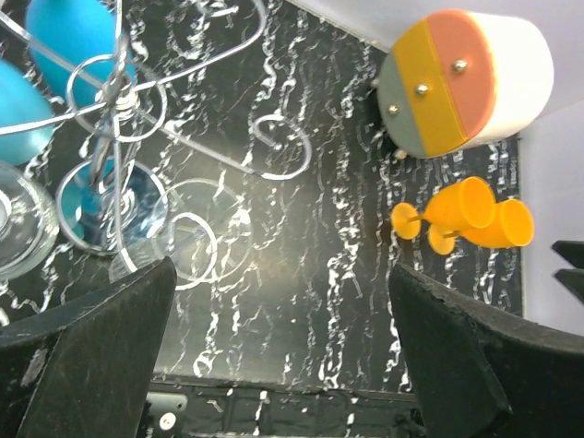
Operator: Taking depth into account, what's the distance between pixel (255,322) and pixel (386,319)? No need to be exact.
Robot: Pixel (255,322) and pixel (386,319) are 0.26m apart.
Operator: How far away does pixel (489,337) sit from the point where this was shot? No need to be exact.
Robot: Measured from the camera, pixel (489,337) is 0.08m away.
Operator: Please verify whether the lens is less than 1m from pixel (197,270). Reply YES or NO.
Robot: YES.
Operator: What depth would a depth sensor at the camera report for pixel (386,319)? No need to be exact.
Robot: In camera coordinates, pixel (386,319) has a depth of 0.67m.
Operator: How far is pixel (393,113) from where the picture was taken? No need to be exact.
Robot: Pixel (393,113) lies at roughly 0.70m from the camera.
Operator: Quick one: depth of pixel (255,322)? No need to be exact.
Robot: The distance from the camera to pixel (255,322) is 0.56m.
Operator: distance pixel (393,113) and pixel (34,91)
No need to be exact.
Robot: The straight-line distance between pixel (393,113) and pixel (34,91) is 0.59m.
